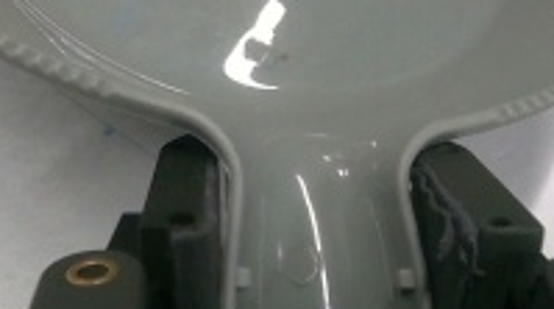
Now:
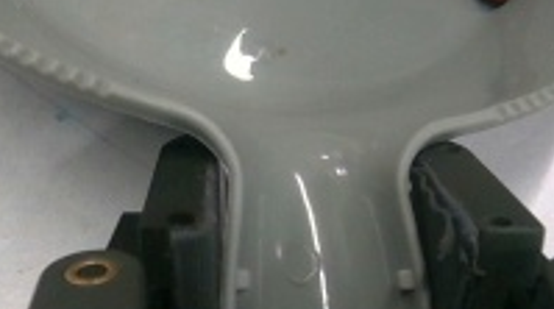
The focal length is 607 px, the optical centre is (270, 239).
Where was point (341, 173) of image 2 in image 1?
[342, 174]
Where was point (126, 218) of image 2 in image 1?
on the gripper
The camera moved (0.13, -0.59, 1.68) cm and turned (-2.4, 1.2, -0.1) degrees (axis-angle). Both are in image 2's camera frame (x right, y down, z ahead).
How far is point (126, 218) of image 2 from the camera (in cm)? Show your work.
Same point in image 1: it moves with the camera, so can't triangulate
Estimated depth ≈ 9.2 cm
